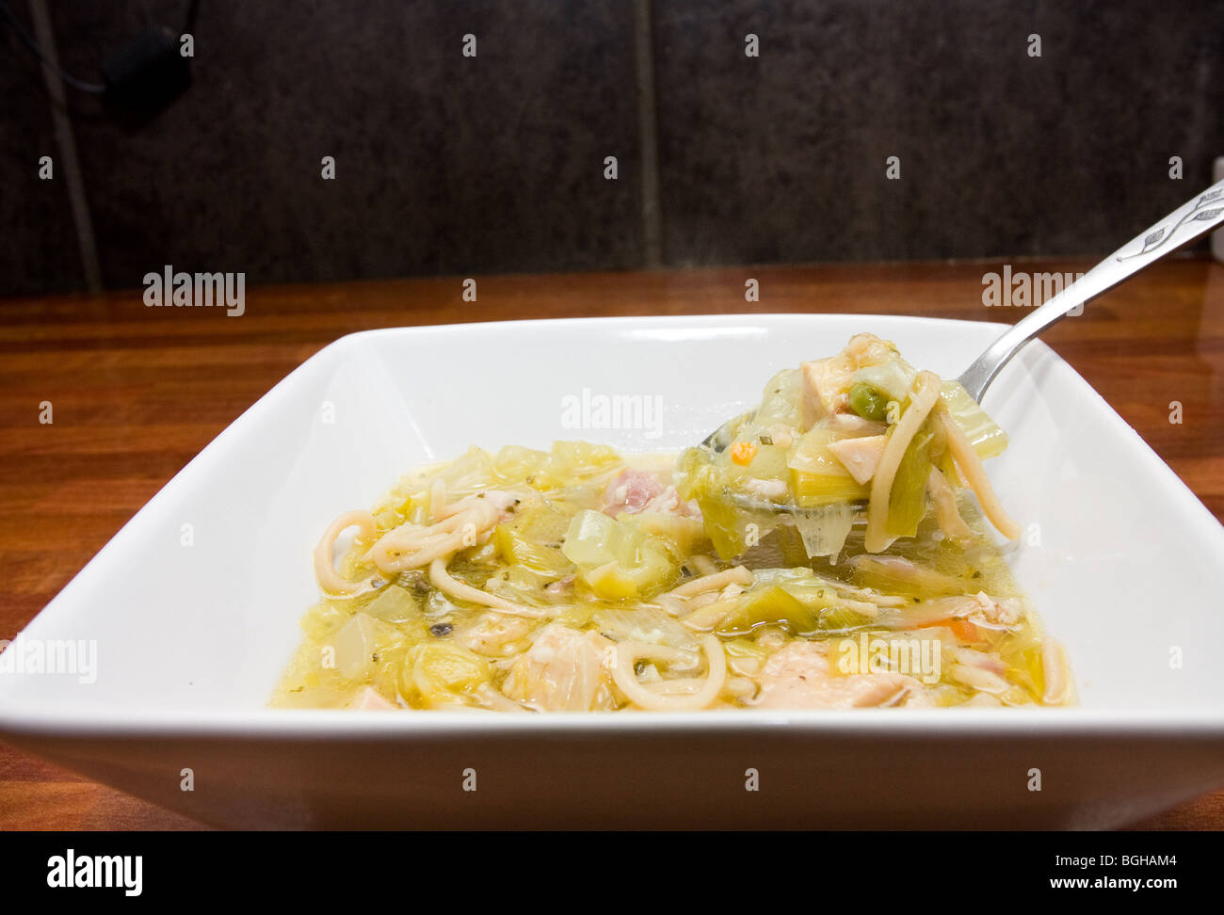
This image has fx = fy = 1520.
* **length (the soup at column 696, row 567):** 143 millimetres
* **camera-nearest of the curled spaghetti noodle at column 669, row 687 and the soup at column 696, row 567:** the curled spaghetti noodle
* **d(the soup at column 696, row 567, the curled spaghetti noodle at column 669, row 687):** 47 millimetres
